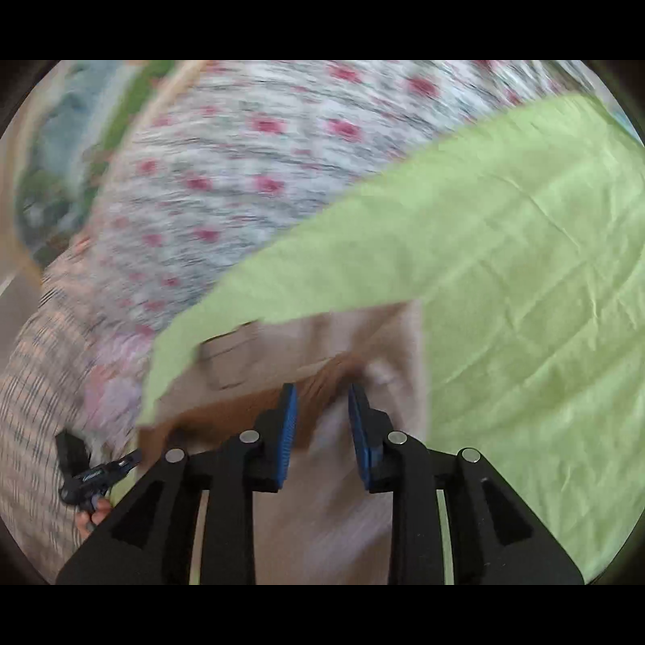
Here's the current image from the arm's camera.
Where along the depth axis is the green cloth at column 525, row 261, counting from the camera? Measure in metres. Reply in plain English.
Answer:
The green cloth at column 525, row 261 has a depth from the camera of 0.131 metres.
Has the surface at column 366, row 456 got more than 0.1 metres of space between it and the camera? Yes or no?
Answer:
no
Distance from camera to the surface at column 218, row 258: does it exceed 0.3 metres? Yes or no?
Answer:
yes
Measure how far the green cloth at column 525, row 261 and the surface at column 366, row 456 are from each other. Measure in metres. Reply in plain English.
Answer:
The segment joining the green cloth at column 525, row 261 and the surface at column 366, row 456 has a length of 0.171 metres.
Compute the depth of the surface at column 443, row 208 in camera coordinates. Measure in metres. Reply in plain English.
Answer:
In this image, the depth of the surface at column 443, row 208 is roughly 0.203 metres.
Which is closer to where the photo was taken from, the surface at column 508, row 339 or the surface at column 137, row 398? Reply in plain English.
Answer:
Between the surface at column 508, row 339 and the surface at column 137, row 398, the lens is nearest to the surface at column 508, row 339.
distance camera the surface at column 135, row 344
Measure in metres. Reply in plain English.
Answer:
The distance between the lens and the surface at column 135, row 344 is 0.553 metres.
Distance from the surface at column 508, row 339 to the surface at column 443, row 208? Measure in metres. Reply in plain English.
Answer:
From the surface at column 443, row 208 to the surface at column 508, row 339 it is 0.150 metres.
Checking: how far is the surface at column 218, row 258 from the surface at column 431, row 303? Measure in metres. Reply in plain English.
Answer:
Measured in 3D, the distance from the surface at column 218, row 258 to the surface at column 431, row 303 is 0.364 metres.
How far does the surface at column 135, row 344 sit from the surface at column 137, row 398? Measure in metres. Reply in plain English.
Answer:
The straight-line distance between the surface at column 137, row 398 and the surface at column 135, row 344 is 0.149 metres.
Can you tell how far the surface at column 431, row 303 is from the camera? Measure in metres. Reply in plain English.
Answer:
The surface at column 431, row 303 appears at a camera distance of 0.175 metres.
